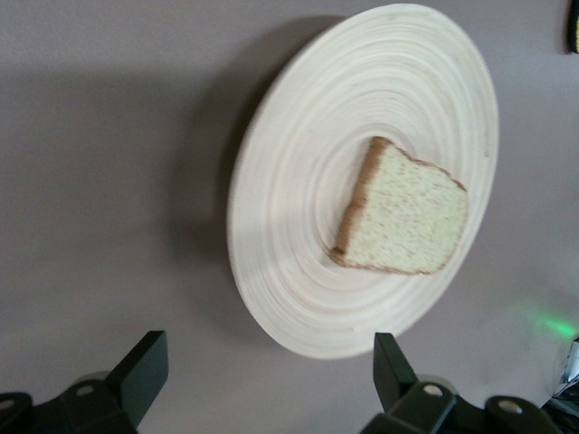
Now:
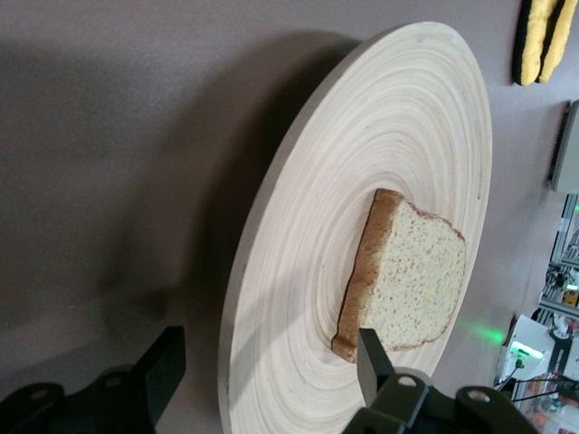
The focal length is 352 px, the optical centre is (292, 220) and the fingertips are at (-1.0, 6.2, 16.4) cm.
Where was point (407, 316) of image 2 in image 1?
[400, 244]
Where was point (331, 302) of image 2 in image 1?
[330, 220]
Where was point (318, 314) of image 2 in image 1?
[318, 226]
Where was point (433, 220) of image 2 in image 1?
[428, 167]
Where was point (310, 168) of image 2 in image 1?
[297, 111]
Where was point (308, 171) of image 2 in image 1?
[295, 113]
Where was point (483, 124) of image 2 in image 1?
[484, 87]
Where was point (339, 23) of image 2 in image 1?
[343, 9]
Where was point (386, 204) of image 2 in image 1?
[376, 147]
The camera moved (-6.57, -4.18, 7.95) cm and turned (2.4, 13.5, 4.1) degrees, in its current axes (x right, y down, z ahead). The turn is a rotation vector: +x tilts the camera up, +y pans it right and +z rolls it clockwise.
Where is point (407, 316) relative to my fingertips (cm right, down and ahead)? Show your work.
In image 1: (400, 244)
Lens distortion: small
Corrected for the turn = (400, 244) rotated by (-2.4, -13.5, -4.1) degrees = (316, 253)
Disparity in x = 316 - 407 = -91 px
Pixels from centre = 316 - 292 = 24 px
Depth = (focal length × move right - pixels from centre × move ahead) / disparity = (352 × (-6.57) - 24 × 7.95) / (-91) = (-2312.64 - 190.8) / (-91) = -2503.44 / (-91) = 27.5 cm
Right of the camera = (x - centre x) × depth / focal length = (407 - 292) × 27.5 / 352 = 9.0 cm
Down from the camera = (y - centre y) × depth / focal length = (316 - 220) × 27.5 / 352 = 7.5 cm
From the fingertips = (right, down, depth) - fingertips = (9.0, 7.5, 27.5) - (-1.0, 6.2, 16.4) = (10.0, 1.3, 11.1) cm
If I closed now, would that point be between the fingertips? no
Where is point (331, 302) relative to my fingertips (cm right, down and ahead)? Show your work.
In image 1: (330, 220)
Lens distortion: small
Corrected for the turn = (330, 220) rotated by (-2.4, -13.5, -4.1) degrees = (247, 235)
Disparity in x = 247 - 331 = -84 px
Pixels from centre = 247 - 292 = -45 px
Depth = (focal length × move right - pixels from centre × move ahead) / disparity = (352 × (-6.57) - (-45) × 7.95) / (-84) = (-2312.64 - (-357.75)) / (-84) = -1954.89 / (-84) = 23.3 cm
Right of the camera = (x - centre x) × depth / focal length = (331 - 292) × 23.3 / 352 = 2.6 cm
Down from the camera = (y - centre y) × depth / focal length = (302 - 220) × 23.3 / 352 = 5.4 cm
From the fingertips = (right, down, depth) - fingertips = (2.6, 5.4, 23.3) - (-1.0, 6.2, 16.4) = (3.6, -0.8, 6.9) cm
If I closed now, would that point be between the fingertips? no
